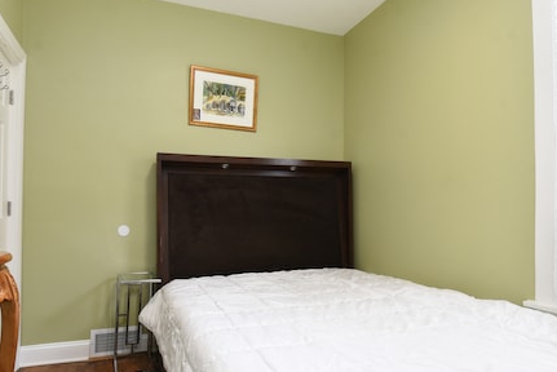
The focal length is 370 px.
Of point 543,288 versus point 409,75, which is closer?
point 543,288

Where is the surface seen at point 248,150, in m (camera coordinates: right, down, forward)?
(-0.25, -0.29, 3.08)

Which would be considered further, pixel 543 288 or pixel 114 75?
pixel 114 75

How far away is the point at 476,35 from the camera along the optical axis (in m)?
2.16

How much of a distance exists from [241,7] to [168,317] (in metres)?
2.43

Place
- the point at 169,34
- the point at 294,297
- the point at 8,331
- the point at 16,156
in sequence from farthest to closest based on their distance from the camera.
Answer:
the point at 169,34
the point at 16,156
the point at 294,297
the point at 8,331

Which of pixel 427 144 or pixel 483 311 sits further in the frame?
pixel 427 144

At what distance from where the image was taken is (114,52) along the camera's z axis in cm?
277

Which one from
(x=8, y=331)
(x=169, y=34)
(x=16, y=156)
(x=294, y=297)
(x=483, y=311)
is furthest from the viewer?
(x=169, y=34)

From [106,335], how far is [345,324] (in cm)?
195

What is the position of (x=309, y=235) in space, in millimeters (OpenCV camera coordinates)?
(252, 416, 2997)

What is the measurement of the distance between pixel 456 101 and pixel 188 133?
1.91m

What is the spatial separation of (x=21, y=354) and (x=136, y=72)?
214cm

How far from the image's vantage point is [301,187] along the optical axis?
119 inches

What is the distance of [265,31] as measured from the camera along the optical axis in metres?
3.23

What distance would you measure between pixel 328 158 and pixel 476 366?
8.08 feet

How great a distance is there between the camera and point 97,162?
2.66 metres

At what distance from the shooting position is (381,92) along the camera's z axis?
2935mm

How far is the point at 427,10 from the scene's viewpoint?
252 cm

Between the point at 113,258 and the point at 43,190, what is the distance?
669mm

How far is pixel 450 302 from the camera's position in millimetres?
1752

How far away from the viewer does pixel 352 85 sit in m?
3.35

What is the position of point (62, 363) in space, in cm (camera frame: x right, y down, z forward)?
(-150, 124, 244)
